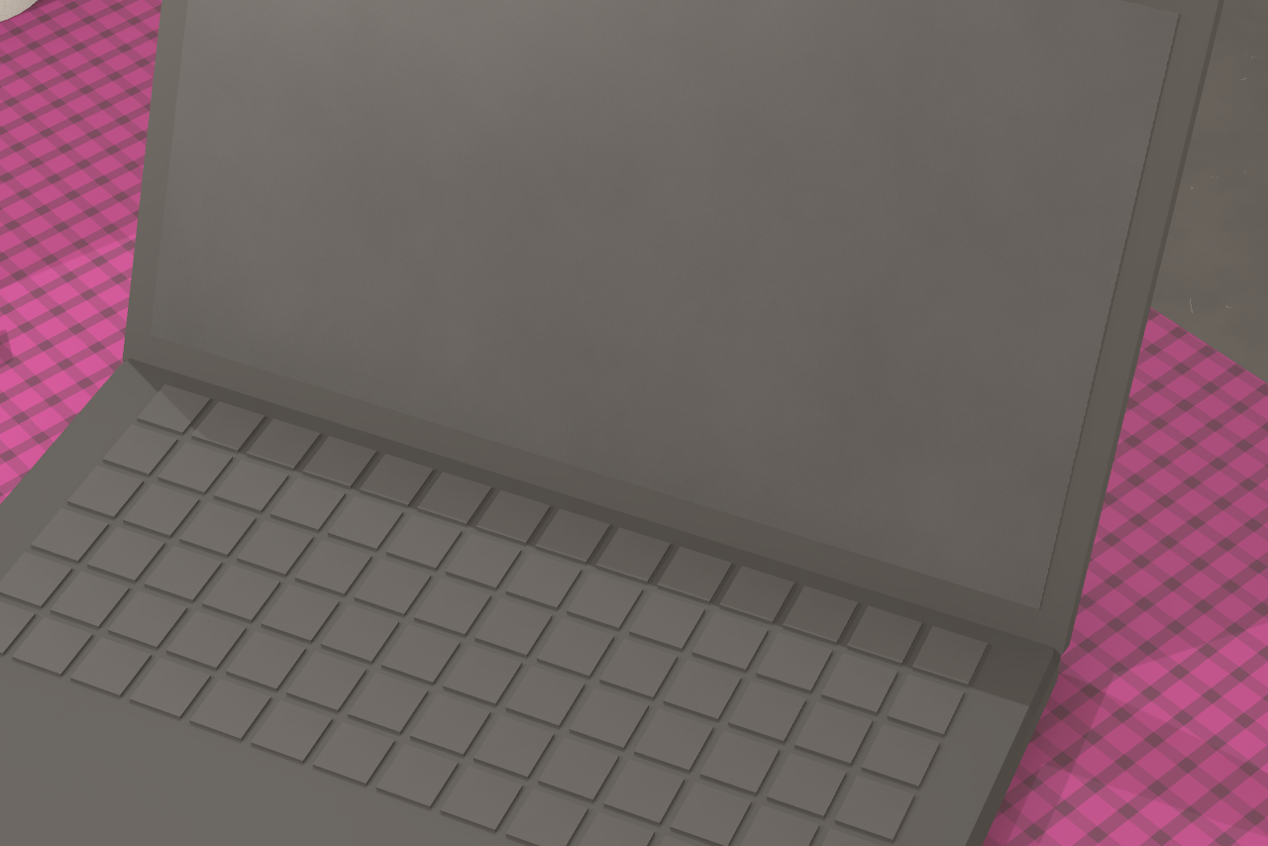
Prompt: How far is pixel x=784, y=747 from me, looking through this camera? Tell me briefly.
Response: Depth: 734 mm.

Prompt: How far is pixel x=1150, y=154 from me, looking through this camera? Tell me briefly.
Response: Depth: 713 mm.

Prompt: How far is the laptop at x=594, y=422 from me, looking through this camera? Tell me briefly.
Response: Depth: 794 mm.

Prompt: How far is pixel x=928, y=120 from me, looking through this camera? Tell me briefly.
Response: Depth: 733 mm.

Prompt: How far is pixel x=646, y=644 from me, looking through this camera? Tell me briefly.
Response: Depth: 761 mm.

